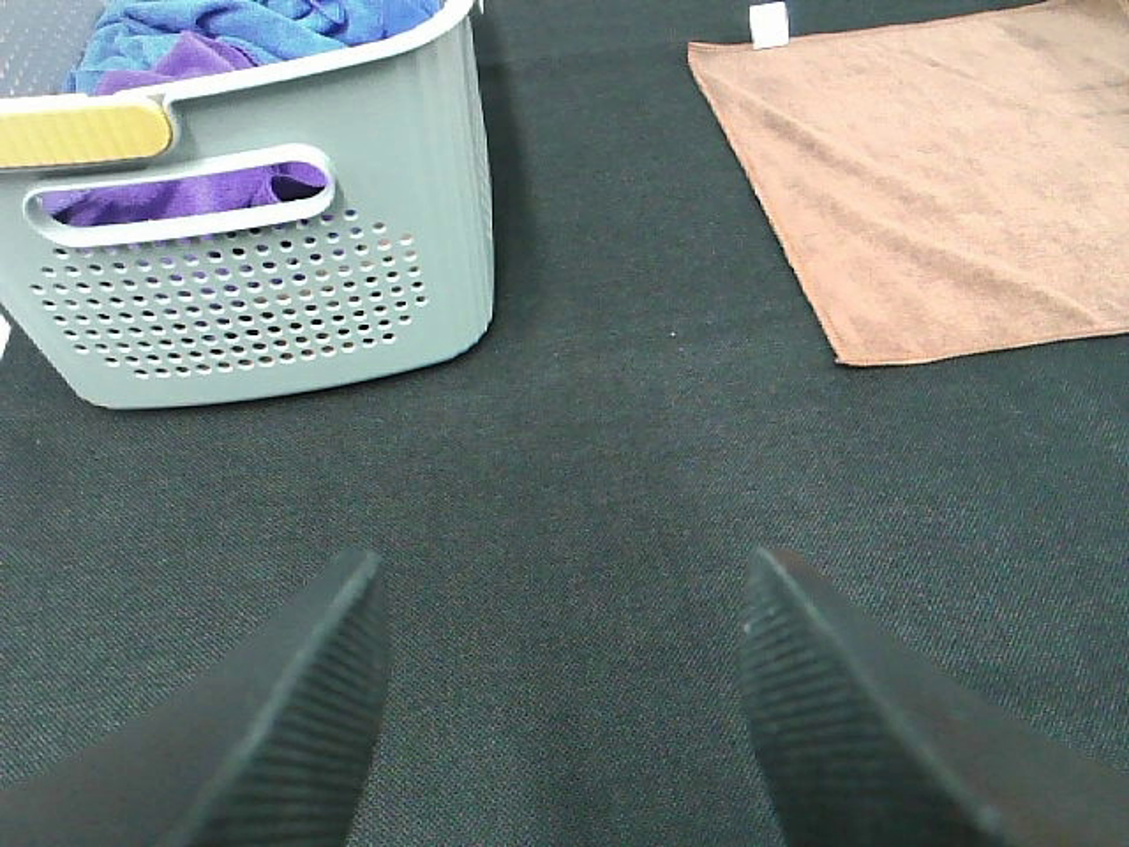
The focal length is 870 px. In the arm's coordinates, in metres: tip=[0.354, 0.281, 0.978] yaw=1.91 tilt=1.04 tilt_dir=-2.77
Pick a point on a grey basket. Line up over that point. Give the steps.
Grey basket: pixel (371, 286)
Where the gripper would land: below the picture
Offset right in the picture ≈ -0.094 m
Offset up in the picture ≈ 0.242 m
Picture right, in the arm's axes = (cos(yaw), sin(yaw)) = (cos(1.91), sin(1.91)) = (-0.333, 0.943)
Picture up, in the arm's axes = (-sin(yaw), cos(yaw)) = (-0.943, -0.333)
Move = offset right · picture right + offset up · picture up = -0.094 · (-0.333, 0.943) + 0.242 · (-0.943, -0.333) = (-0.197, -0.169) m
New position = tip + move = (0.354, 0.281) + (-0.197, -0.169) = (0.157, 0.112) m
Distance to move = √((-0.197)² + (-0.169)²) = 0.260 m
Lined up already (within 0.02 m)? 0.260 ≥ 0.02, so no
